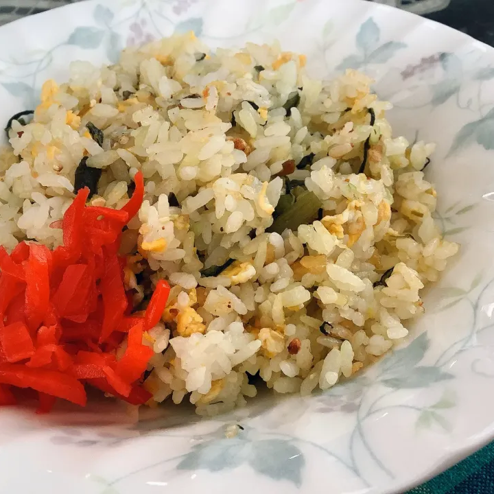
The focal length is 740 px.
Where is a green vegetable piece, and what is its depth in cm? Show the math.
Pixel: (297, 213)
Edges: (268, 231), (318, 198)
Apparent size = √((318 - 268)² + (231 - 198)²) = 60 px
Physical size ≈ 1.7 cm
Distance from the camera = focal length × physical size / apparent size = 740 × 1.7 / 60 = 21.0 cm
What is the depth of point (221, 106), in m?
0.23
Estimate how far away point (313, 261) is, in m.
0.21
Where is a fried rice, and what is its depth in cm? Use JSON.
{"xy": [217, 214], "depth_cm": 20.0}
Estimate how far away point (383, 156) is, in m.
0.23
